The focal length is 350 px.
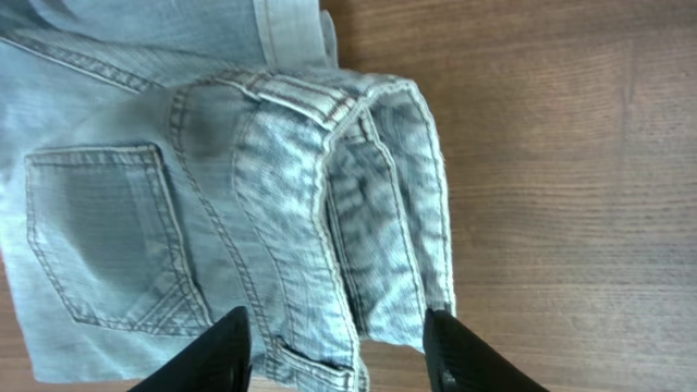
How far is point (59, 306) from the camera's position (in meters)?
0.234

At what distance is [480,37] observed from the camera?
0.179m

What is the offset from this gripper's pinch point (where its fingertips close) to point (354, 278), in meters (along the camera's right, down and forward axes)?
(0.005, 0.006, 0.078)

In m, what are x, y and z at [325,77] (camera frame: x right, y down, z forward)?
(-0.007, -0.041, 0.123)

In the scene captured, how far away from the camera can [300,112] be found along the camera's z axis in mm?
114

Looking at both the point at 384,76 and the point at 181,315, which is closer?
the point at 384,76

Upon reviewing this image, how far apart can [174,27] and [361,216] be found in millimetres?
150

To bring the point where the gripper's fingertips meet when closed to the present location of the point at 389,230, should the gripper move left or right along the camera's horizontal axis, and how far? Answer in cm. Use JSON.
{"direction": "right", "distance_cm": 2.0}

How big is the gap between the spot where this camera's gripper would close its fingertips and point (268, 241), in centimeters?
6.1

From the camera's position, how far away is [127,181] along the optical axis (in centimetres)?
18.0

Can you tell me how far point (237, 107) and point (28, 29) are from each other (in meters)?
0.169

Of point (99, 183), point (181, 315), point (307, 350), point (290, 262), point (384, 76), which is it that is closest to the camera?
point (384, 76)

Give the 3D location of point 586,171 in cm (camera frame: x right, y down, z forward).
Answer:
(12.7, -1.2, 18.4)

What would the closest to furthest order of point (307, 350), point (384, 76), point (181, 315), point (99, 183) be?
point (384, 76)
point (307, 350)
point (99, 183)
point (181, 315)

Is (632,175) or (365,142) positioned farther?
(632,175)

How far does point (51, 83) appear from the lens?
0.196 meters

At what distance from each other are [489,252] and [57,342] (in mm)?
293

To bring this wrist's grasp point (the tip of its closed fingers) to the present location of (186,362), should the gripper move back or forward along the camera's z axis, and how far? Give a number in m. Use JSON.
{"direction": "back", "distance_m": 0.031}

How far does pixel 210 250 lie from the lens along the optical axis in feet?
0.619

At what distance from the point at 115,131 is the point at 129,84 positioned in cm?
3.1

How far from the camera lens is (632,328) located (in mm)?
198

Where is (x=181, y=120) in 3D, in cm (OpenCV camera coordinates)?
(-7.1, -3.2, 15.2)

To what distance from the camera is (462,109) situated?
189mm

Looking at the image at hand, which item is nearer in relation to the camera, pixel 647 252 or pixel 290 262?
pixel 290 262

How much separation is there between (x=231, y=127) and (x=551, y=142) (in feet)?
0.523

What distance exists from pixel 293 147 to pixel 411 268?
0.080 meters

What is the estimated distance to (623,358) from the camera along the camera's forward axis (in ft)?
0.665
